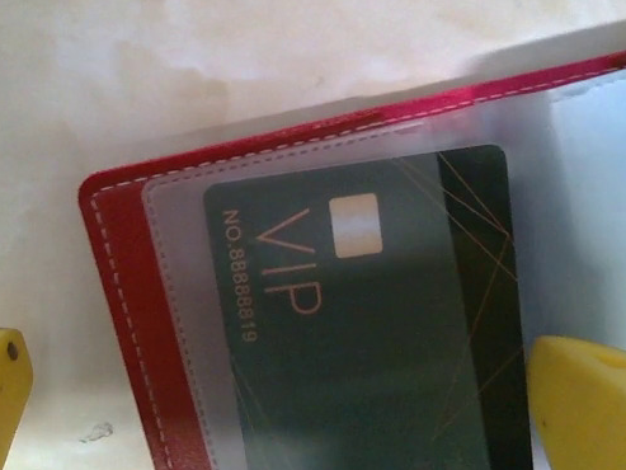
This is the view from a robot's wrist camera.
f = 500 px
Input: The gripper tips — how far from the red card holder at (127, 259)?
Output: 3.3 centimeters
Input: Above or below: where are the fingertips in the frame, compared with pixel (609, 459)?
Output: above
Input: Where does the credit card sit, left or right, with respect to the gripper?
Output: right
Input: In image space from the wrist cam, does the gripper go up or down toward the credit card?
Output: up
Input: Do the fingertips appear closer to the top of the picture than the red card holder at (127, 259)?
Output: no
